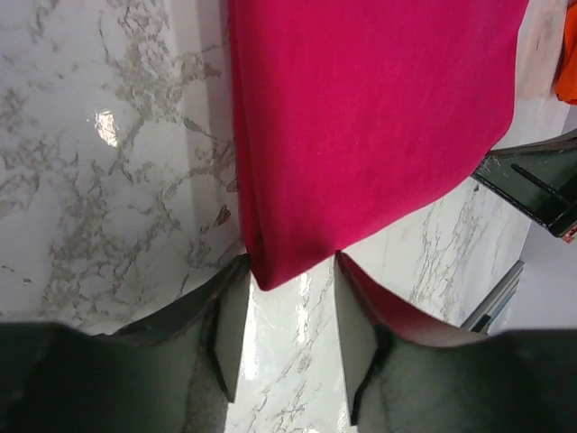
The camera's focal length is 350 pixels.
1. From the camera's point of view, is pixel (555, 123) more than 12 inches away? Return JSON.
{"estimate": true}
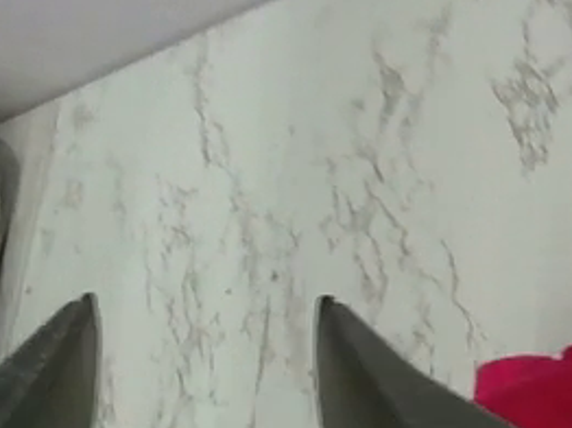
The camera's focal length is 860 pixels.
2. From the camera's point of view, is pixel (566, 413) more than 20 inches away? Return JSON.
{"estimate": false}
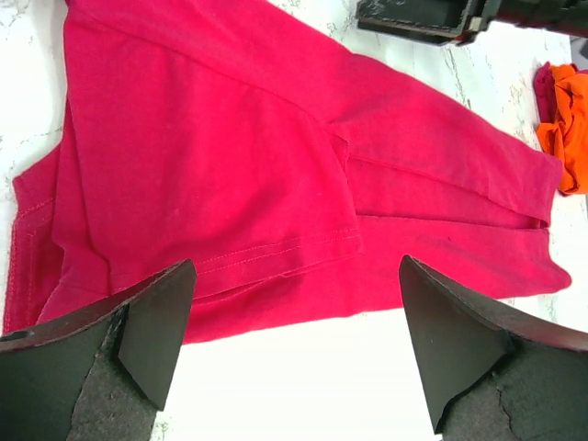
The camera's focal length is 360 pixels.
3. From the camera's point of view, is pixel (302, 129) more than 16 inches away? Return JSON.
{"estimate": false}
